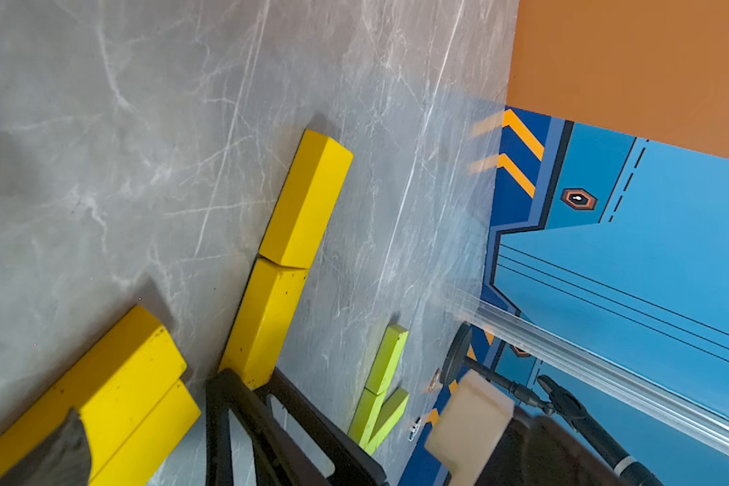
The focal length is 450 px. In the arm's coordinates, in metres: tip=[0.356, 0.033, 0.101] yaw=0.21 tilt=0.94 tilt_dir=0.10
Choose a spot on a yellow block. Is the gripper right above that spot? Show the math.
Yellow block: at (322, 161)
Going straight down, the gripper lands at: (86, 272)
Gap right in the image ≈ 0.107 m
Gap up in the image ≈ -0.006 m (measured in the arm's xy plane; from this camera angle, the point appears above the landing spot)
Image right, in the arm's axes = (cos(yaw), sin(yaw)) = (cos(0.21), sin(0.21)) = (0.978, 0.208)
Image up, in the arm's axes = (-sin(yaw), cos(yaw)) = (-0.208, 0.978)
Move = gap right × image right + gap up × image up = 0.107 × (0.978, 0.208) + (-0.006) × (-0.208, 0.978) = (0.106, 0.016) m
Goal = tip + move = (0.356, 0.033) + (0.106, 0.016) = (0.462, 0.049) m
Length of the move = √(0.106² + 0.016²) = 0.107 m
Lined up (within 0.02 m)? 0.107 ≥ 0.02, so no
